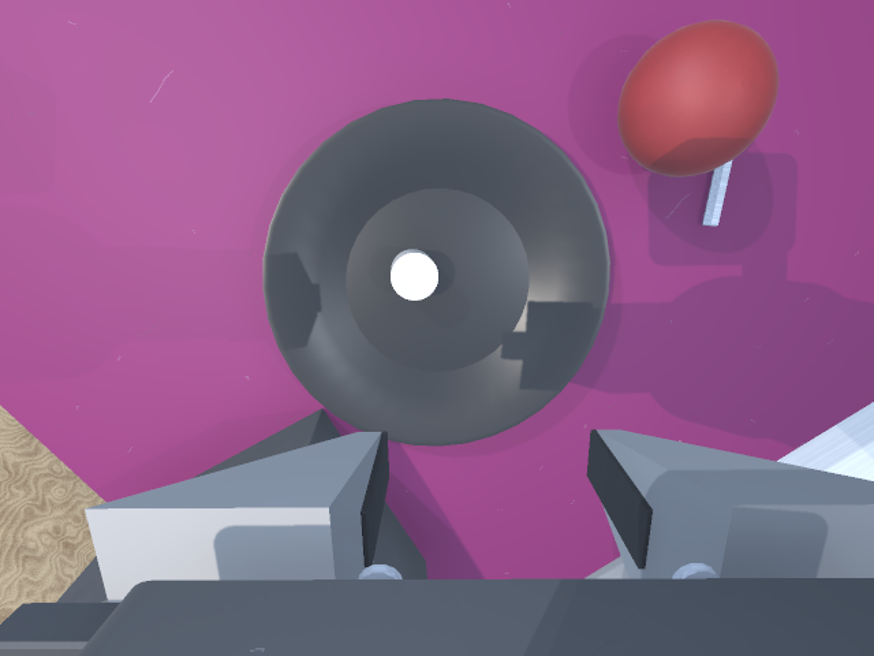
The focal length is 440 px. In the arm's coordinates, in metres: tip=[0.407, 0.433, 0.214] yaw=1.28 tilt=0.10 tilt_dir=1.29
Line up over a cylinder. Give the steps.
Cylinder: pixel (414, 275)
Going straight down, the gripper lands at: (430, 305)
Error right in the picture: about -0.009 m
Error up in the picture: about 0.021 m
Picture right, in the arm's axes = (cos(yaw), sin(yaw)) = (cos(1.28), sin(1.28)) = (0.287, 0.958)
Picture up, in the arm's axes = (-sin(yaw), cos(yaw)) = (-0.958, 0.287)
Move = error right * picture right + error up * picture up = -0.009 * (0.287, 0.958) + 0.021 * (-0.958, 0.287) = (-0.023, -0.003) m
New position = tip + move = (0.407, 0.433) + (-0.023, -0.003) = (0.384, 0.430) m
Distance to move = sqrt((-0.023)^2 + (-0.003)^2) = 0.023 m
Lined up before the move (within 0.02 m)? 0.023 >= 0.02, so no
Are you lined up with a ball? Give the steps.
Ball: pixel (698, 99)
Going straight down, the gripper lands at: (430, 305)
Error right in the picture: about 0.109 m
Error up in the picture: about 0.096 m
Picture right, in the arm's axes = (cos(yaw), sin(yaw)) = (cos(1.28), sin(1.28)) = (0.287, 0.958)
Picture up, in the arm's axes = (-sin(yaw), cos(yaw)) = (-0.958, 0.287)
Move = error right * picture right + error up * picture up = 0.109 * (0.287, 0.958) + 0.096 * (-0.958, 0.287) = (-0.061, 0.132) m
New position = tip + move = (0.407, 0.433) + (-0.061, 0.132) = (0.346, 0.565) m
Distance to move = sqrt((-0.061)^2 + 0.132^2) = 0.145 m
Lined up (within 0.02 m)? 0.145 >= 0.02, so no
